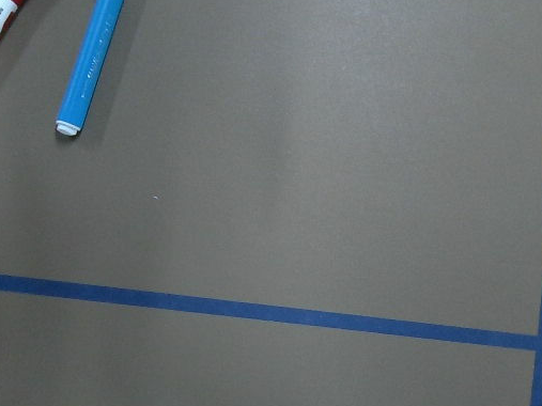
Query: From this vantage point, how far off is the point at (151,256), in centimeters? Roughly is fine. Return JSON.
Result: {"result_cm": 31}
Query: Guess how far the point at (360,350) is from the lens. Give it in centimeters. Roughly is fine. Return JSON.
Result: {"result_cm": 32}
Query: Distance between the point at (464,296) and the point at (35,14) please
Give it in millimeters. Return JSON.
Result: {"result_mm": 335}
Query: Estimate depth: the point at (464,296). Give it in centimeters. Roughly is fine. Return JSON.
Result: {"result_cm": 33}
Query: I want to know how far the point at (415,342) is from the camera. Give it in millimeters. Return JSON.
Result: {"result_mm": 324}
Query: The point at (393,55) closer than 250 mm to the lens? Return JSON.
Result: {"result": false}
